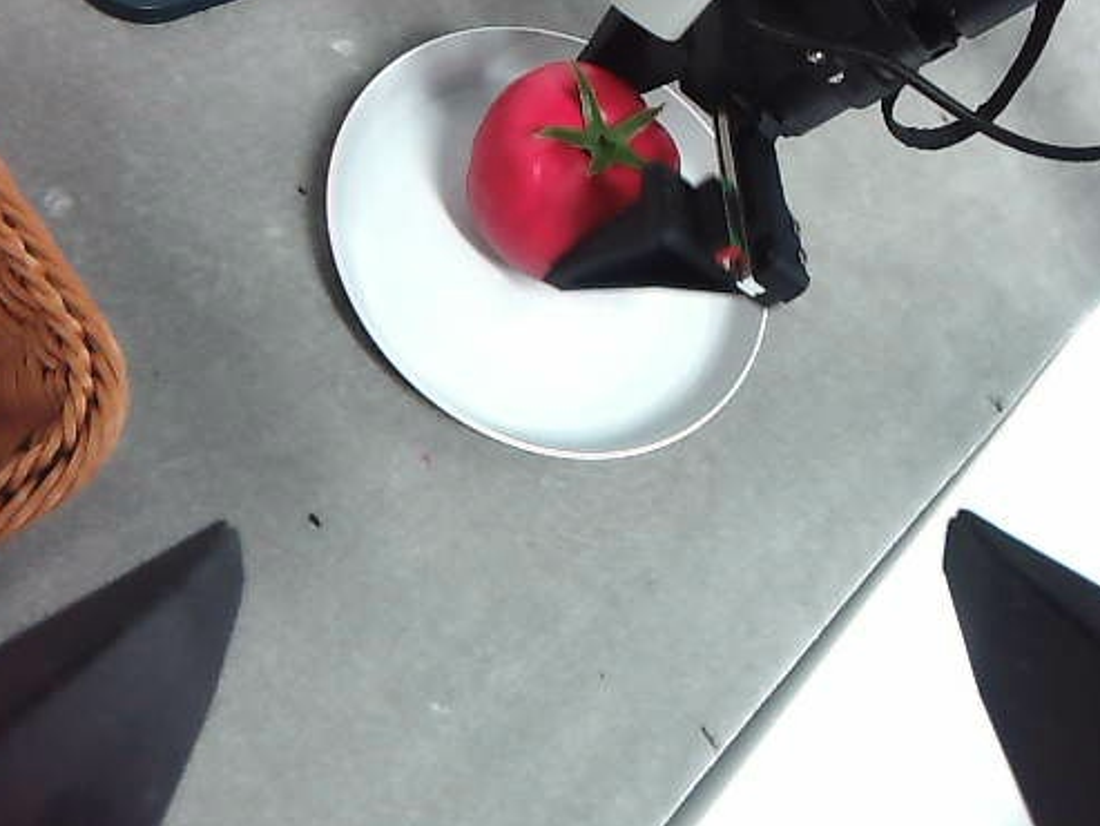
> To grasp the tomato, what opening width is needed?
~7.3 centimetres
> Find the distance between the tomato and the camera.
~34.1 centimetres
